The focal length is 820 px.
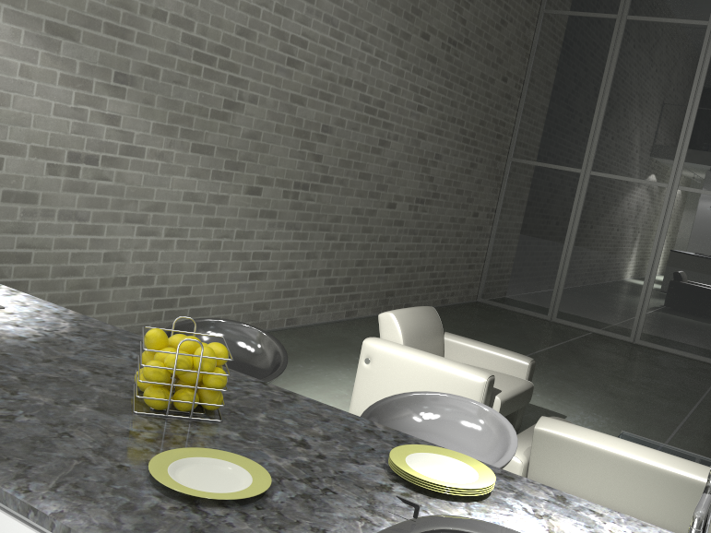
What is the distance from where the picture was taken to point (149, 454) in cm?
149

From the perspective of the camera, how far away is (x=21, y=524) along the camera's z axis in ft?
4.02

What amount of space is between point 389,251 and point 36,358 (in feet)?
22.9

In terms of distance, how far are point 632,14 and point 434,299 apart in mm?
4358

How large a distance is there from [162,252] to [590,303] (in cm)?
670

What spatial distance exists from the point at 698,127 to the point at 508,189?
8.07 feet

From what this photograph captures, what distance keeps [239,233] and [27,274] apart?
1988 millimetres

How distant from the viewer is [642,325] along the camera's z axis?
10.4 m

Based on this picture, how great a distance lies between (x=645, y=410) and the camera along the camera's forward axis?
22.7 ft

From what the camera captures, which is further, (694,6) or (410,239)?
(694,6)

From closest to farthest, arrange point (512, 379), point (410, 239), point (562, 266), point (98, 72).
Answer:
1. point (98, 72)
2. point (512, 379)
3. point (410, 239)
4. point (562, 266)

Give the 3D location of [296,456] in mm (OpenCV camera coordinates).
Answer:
(-118, 379, 1625)

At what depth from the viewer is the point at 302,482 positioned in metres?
1.50

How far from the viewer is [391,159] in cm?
837

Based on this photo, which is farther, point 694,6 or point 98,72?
point 694,6

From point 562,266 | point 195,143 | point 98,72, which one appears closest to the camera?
point 98,72

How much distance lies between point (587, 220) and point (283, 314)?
5146 mm

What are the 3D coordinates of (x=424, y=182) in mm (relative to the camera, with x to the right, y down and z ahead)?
(769, -939, 9162)

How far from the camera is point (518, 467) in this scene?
10.9 ft

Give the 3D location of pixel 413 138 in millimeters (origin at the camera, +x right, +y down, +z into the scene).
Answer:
(611, -1348, 8687)

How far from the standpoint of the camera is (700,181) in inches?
397

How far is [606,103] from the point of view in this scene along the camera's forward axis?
34.7 ft

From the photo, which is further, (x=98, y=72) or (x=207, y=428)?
(x=98, y=72)
